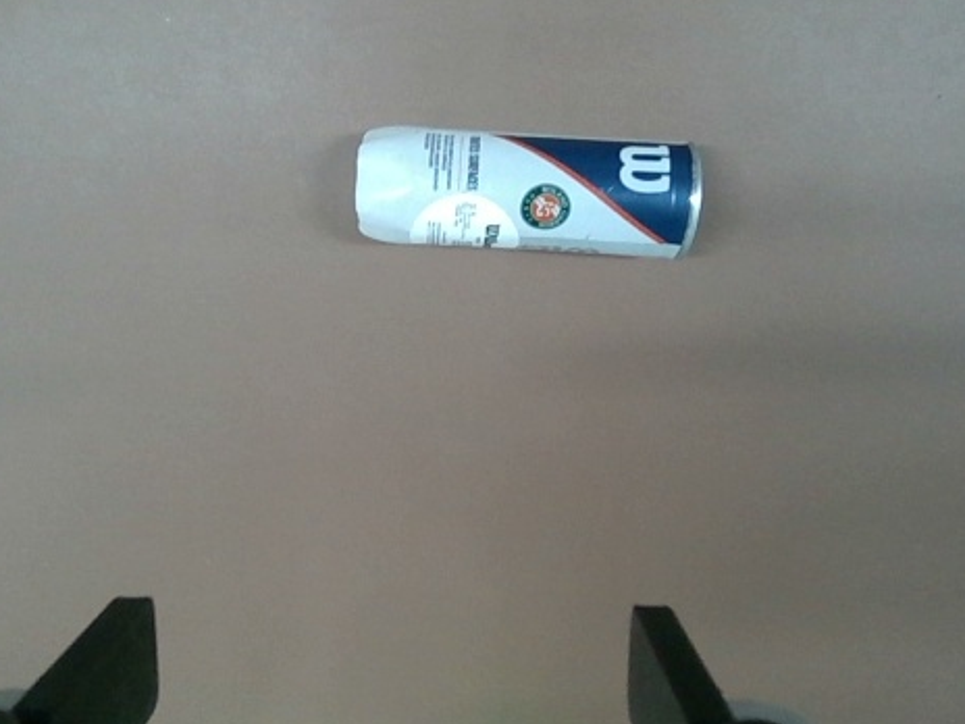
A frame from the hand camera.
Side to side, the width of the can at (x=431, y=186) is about 7cm.
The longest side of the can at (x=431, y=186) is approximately 21cm.
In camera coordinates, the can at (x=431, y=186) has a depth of 49cm.
